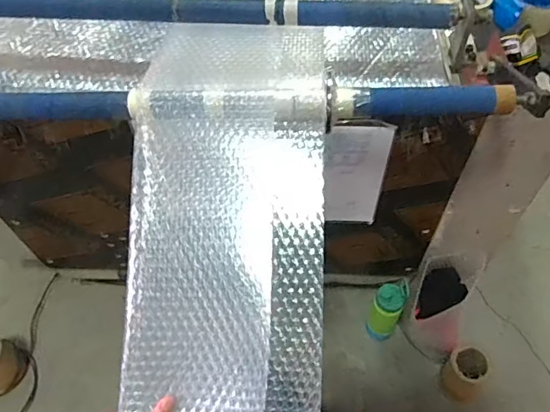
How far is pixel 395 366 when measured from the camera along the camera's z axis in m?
1.23

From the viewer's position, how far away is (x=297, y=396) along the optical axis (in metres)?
0.52

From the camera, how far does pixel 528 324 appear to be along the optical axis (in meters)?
1.23

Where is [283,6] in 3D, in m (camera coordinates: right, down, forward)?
(0.013, -0.293, 0.676)

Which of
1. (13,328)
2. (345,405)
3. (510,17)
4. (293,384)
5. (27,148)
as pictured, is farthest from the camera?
(13,328)

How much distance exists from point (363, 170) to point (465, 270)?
0.47 metres

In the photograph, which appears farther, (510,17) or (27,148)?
(27,148)

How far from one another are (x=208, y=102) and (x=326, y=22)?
245 millimetres

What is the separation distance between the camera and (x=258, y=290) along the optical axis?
1.727ft

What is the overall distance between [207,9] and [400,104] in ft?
1.08

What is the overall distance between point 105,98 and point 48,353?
1018mm

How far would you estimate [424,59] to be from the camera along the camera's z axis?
0.73 metres

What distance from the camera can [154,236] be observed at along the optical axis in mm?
553

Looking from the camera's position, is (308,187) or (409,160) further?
(409,160)

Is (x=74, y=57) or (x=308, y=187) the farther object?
(x=74, y=57)

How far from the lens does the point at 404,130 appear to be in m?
0.74

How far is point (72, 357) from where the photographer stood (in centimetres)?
138.8

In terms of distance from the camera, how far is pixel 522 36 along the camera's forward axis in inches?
26.51

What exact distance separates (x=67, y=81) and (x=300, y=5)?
0.38 metres

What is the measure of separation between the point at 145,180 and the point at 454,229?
2.368ft

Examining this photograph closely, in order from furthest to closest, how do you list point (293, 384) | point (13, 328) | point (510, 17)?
point (13, 328), point (510, 17), point (293, 384)

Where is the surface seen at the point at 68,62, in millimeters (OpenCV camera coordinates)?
(-333, -232, 772)

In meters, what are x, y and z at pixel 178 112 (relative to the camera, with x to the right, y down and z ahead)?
(-0.116, -0.114, 0.571)
